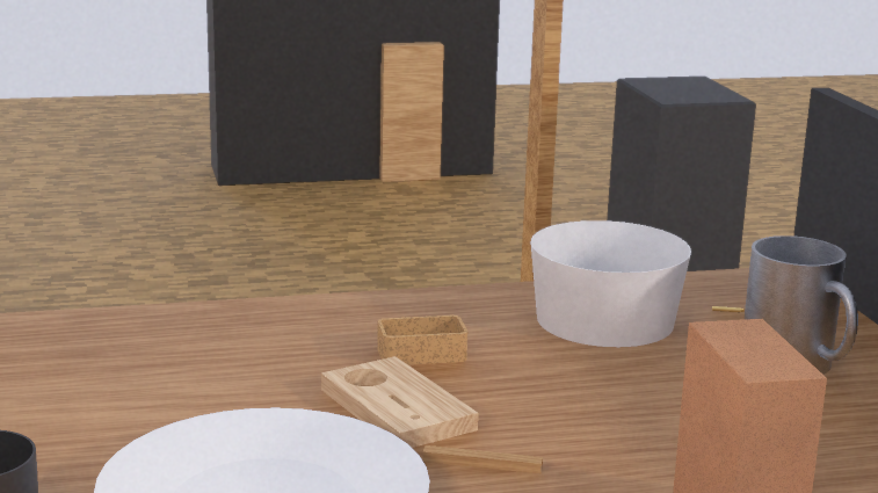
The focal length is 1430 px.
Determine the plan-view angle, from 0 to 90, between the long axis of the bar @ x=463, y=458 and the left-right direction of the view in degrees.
10
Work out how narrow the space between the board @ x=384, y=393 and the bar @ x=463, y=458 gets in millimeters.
16
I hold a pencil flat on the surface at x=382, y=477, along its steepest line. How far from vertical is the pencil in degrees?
68
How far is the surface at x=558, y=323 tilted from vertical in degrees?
7
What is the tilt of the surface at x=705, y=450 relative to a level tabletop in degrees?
90
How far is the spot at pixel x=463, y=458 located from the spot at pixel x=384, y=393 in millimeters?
116
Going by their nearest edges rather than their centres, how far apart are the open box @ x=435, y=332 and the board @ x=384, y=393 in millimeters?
16
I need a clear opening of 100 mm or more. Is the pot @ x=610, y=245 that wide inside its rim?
Yes.
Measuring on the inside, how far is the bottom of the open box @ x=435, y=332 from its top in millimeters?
25
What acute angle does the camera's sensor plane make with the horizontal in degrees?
71
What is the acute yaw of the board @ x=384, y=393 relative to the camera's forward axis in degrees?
33
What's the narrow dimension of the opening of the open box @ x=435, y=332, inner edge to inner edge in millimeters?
40
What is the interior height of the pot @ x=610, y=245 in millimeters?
73
